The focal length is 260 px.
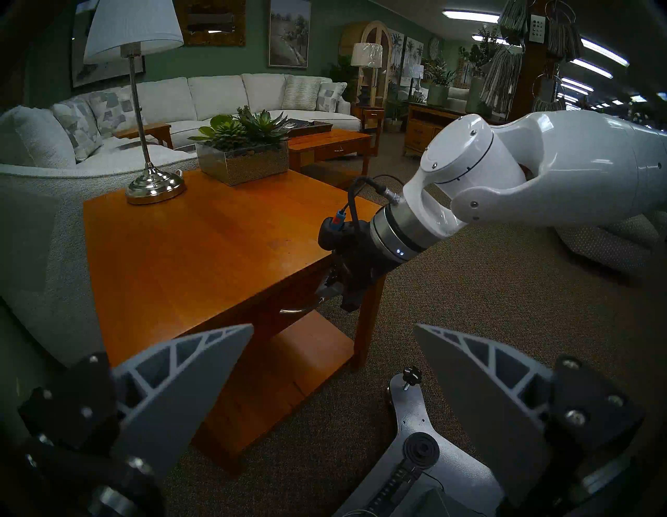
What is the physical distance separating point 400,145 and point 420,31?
3.08m

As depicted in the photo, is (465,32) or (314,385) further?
(465,32)

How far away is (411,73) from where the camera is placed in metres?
4.79

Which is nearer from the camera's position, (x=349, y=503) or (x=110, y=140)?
(x=349, y=503)

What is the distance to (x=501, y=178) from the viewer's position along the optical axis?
0.21 metres

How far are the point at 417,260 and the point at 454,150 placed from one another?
131.3cm

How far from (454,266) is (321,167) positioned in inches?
65.91

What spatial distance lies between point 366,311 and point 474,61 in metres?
2.98

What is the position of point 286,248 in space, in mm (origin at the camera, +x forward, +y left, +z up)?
(429, 78, 18)

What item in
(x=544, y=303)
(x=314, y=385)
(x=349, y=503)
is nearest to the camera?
(x=349, y=503)

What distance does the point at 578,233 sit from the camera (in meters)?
1.50

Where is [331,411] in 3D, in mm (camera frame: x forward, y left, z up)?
(779, 4, -489)

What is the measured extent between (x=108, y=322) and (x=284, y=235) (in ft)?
0.97

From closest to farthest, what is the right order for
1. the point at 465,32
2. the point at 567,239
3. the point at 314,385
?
the point at 314,385, the point at 567,239, the point at 465,32

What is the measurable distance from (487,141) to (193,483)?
96.7 centimetres

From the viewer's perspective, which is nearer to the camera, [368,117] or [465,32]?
[368,117]

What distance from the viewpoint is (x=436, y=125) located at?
280.3cm

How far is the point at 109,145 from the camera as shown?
1564mm

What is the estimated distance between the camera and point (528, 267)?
1473mm

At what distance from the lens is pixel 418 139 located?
3.11 m

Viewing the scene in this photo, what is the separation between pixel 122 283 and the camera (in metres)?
0.33

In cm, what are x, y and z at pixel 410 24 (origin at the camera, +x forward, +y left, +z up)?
(419.8, -154.3, 466.8)

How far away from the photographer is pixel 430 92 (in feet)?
9.48
